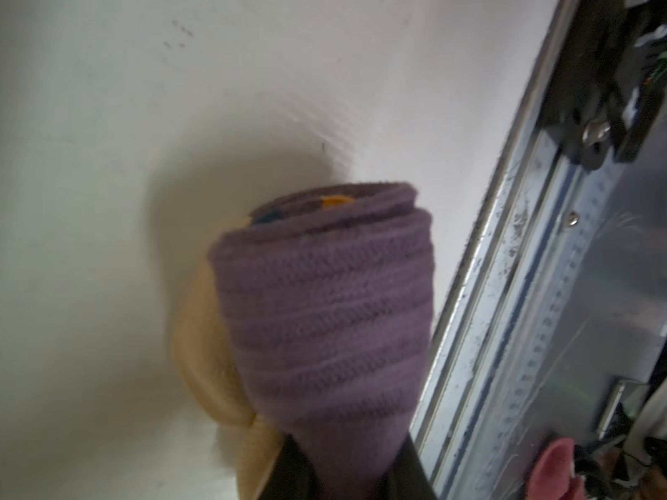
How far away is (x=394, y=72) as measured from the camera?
9.2cm

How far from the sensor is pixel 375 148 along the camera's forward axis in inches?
3.79

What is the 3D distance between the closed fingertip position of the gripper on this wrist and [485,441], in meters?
0.160

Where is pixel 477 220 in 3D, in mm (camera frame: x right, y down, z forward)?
(73, -14, 136)

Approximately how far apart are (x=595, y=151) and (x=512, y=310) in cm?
9.6

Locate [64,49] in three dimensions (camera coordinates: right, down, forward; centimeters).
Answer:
(-5.3, -3.7, 5.8)

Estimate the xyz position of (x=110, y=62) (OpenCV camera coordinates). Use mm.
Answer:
(-47, -37, 62)

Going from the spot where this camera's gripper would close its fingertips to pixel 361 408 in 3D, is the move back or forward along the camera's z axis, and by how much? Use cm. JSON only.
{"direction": "back", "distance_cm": 3.5}

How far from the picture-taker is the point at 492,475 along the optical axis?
0.211 m

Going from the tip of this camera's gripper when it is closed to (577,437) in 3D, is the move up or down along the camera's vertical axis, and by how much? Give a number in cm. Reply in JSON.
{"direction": "down", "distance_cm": 15.3}

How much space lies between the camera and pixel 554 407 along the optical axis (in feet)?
0.799

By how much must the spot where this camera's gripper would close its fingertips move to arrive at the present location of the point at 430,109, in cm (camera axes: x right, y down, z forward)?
(3.2, -10.0, 0.9)

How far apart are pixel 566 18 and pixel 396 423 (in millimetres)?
181

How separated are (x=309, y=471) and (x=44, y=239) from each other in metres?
0.076

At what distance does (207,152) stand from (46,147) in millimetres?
30

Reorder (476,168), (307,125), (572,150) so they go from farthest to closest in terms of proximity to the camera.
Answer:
(572,150) > (476,168) > (307,125)

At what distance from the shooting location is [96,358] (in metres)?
0.074

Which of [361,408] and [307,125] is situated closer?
[361,408]

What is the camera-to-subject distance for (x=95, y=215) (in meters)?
0.067

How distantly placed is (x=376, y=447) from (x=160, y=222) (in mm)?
71

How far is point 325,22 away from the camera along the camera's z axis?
0.259ft

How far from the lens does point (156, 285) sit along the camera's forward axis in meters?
0.076

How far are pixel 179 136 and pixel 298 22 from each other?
0.043 m

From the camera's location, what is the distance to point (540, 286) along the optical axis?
0.175 m

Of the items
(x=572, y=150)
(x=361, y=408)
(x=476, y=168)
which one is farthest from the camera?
(x=572, y=150)

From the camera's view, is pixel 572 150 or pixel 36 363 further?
pixel 572 150

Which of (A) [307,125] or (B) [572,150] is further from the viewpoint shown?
(B) [572,150]
